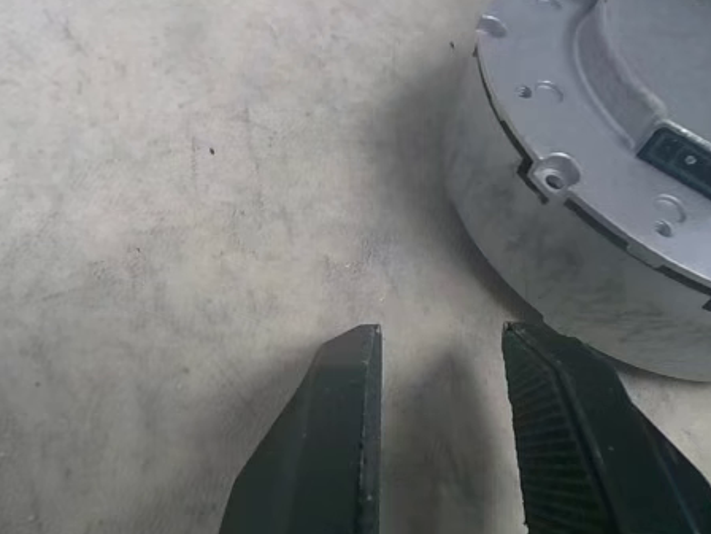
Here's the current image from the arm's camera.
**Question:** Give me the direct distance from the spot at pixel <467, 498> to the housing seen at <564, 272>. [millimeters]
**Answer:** Going straight from the spot at pixel <467, 498> to the housing seen at <564, 272> covers 38 mm.

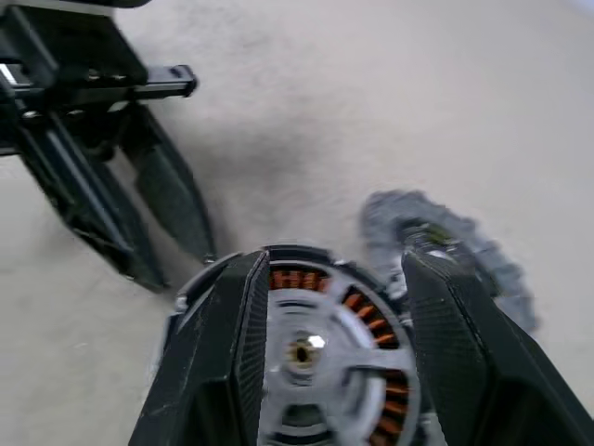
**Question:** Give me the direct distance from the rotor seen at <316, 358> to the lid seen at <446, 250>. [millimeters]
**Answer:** Going straight from the rotor seen at <316, 358> to the lid seen at <446, 250> covers 101 mm.

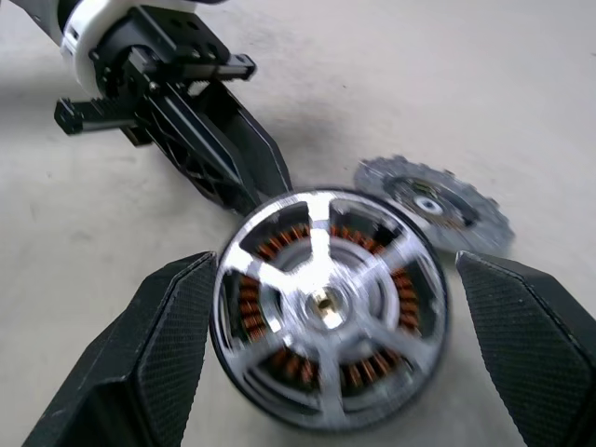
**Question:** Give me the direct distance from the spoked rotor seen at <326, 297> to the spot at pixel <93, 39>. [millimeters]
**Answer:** Going straight from the spoked rotor seen at <326, 297> to the spot at pixel <93, 39> covers 141 mm.

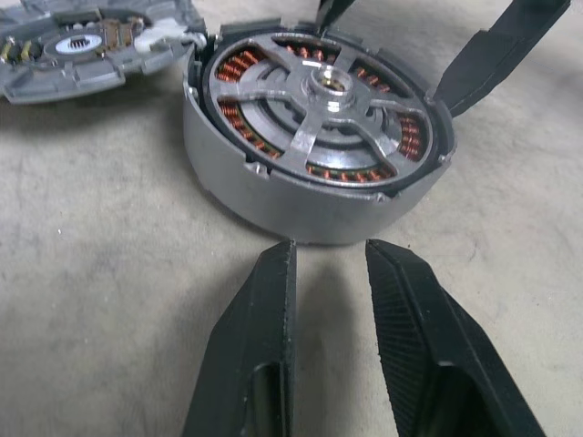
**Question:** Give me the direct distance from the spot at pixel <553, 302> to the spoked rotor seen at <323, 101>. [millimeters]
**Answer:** Going straight from the spot at pixel <553, 302> to the spoked rotor seen at <323, 101> covers 102 mm.

